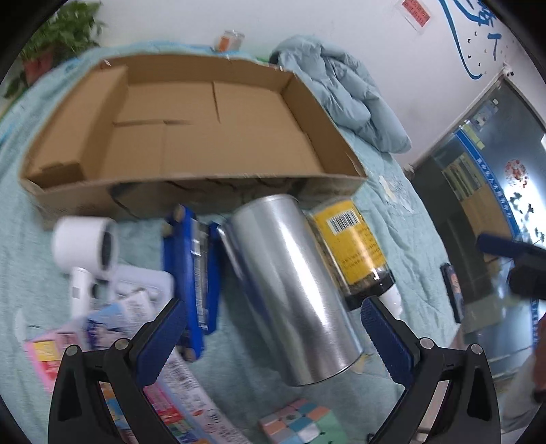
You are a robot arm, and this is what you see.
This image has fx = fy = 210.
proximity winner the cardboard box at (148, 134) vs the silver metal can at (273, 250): The silver metal can.
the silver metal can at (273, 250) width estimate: 7.6 centimeters.
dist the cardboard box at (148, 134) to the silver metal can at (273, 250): 27.2 centimeters.
